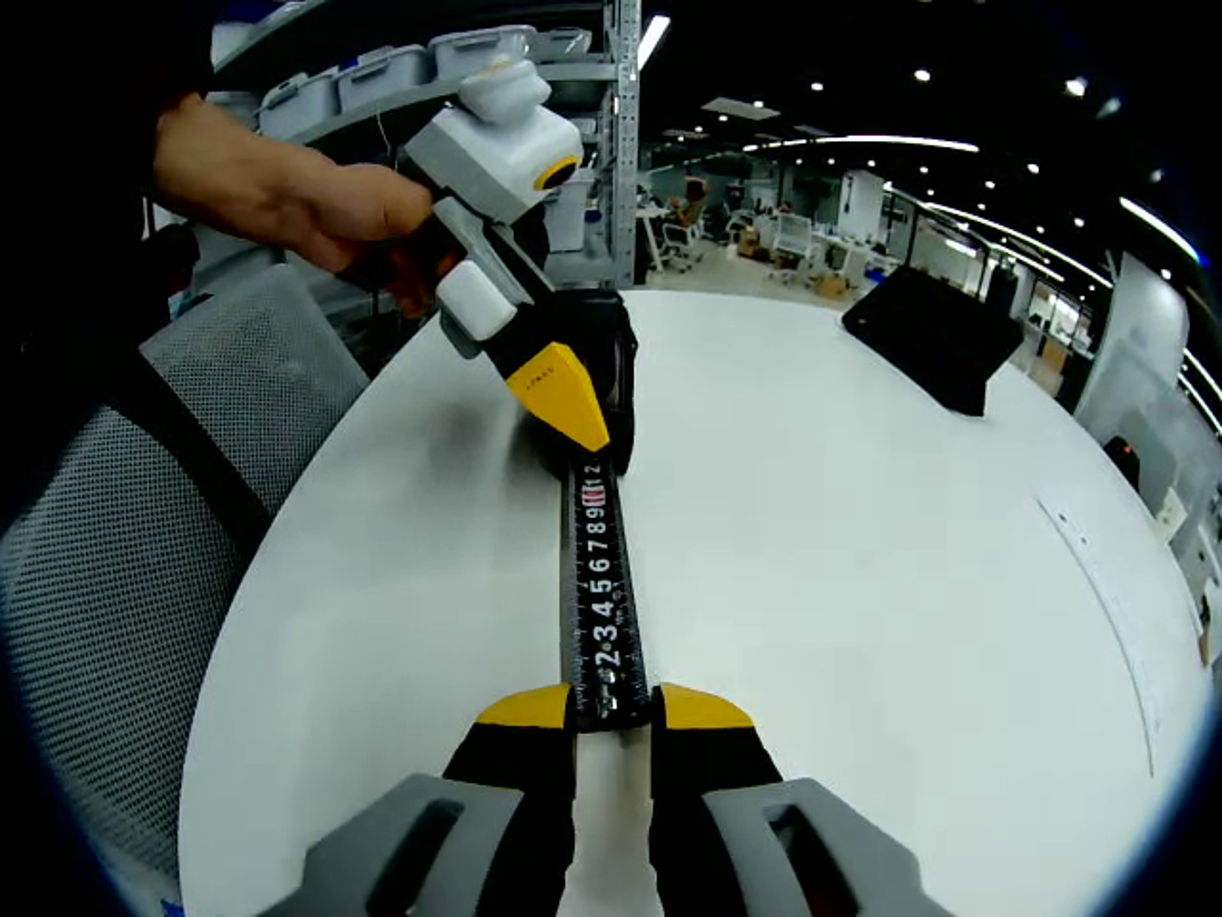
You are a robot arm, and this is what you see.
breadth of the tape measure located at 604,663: 2.4cm
